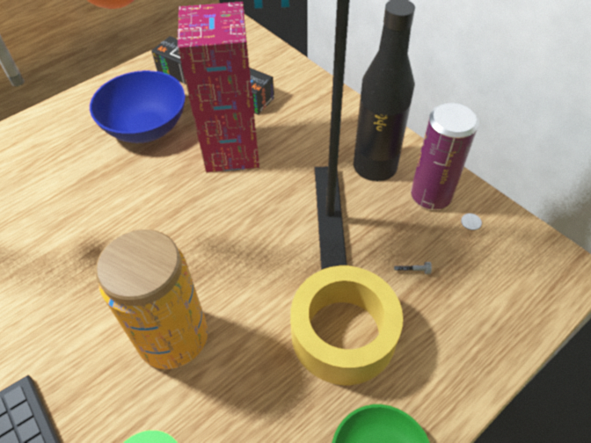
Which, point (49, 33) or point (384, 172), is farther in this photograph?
point (49, 33)

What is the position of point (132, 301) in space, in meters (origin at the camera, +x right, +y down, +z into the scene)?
(-0.133, 0.065, 0.432)

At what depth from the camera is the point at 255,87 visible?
748mm

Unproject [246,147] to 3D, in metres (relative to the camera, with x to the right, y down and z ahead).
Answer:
(-0.062, -0.095, 0.678)

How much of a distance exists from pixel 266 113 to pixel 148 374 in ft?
1.331

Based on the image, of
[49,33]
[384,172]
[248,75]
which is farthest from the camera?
[49,33]

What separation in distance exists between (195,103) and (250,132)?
7.9cm

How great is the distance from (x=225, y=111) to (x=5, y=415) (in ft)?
1.275

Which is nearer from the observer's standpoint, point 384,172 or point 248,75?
point 248,75

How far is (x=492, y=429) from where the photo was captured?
4.190 ft

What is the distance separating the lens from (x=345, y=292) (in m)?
0.572

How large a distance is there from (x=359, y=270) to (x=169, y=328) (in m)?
0.203

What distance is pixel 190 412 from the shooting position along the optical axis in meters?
0.521

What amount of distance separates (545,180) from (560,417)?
746mm

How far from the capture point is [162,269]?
443mm

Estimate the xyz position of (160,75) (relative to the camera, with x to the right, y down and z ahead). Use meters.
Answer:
(-0.193, -0.210, 0.760)

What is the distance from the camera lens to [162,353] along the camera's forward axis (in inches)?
20.08

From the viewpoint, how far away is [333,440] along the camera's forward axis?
1.594 ft

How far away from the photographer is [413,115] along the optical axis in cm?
100.3

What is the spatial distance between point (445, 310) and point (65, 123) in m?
0.584

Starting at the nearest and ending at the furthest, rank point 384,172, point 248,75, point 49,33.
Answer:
point 248,75 → point 384,172 → point 49,33

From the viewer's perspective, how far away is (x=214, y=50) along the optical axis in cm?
55.9
